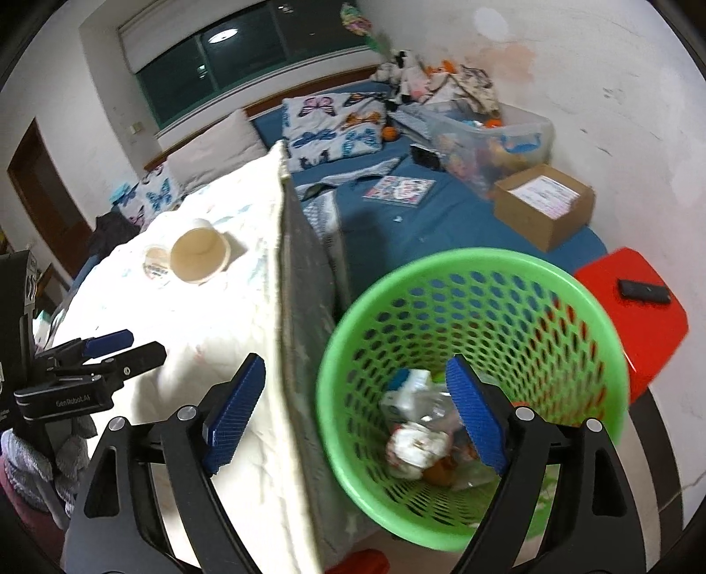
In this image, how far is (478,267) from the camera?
0.264 meters

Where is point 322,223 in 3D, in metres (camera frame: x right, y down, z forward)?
(-0.109, -0.206, 0.897)

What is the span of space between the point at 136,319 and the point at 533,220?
0.816 meters

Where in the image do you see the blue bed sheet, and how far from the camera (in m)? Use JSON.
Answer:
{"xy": [433, 220], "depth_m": 0.744}

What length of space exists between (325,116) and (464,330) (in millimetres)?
1402

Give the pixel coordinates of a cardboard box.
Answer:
(545, 207)

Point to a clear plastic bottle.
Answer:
(435, 408)

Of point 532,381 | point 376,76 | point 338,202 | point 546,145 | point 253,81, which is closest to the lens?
point 532,381

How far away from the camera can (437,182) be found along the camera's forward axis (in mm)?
876

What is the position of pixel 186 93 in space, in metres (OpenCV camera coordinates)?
(-1.507, -1.708, 1.625)

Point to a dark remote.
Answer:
(644,291)

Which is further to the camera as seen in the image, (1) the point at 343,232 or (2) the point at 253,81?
(2) the point at 253,81

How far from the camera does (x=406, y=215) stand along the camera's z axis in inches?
31.24

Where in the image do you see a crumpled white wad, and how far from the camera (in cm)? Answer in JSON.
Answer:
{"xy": [414, 446], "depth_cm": 19.8}

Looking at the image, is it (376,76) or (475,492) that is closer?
(475,492)

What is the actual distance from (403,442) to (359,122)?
4.859 feet

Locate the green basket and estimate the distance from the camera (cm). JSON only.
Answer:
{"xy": [551, 282], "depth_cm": 22.0}

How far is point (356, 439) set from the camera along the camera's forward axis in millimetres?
200

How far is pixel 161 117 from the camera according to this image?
1683 mm

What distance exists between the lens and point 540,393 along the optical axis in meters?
0.270

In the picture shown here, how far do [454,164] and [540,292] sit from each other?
0.735m

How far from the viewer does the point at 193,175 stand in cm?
135.0

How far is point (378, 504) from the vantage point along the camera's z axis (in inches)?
5.27
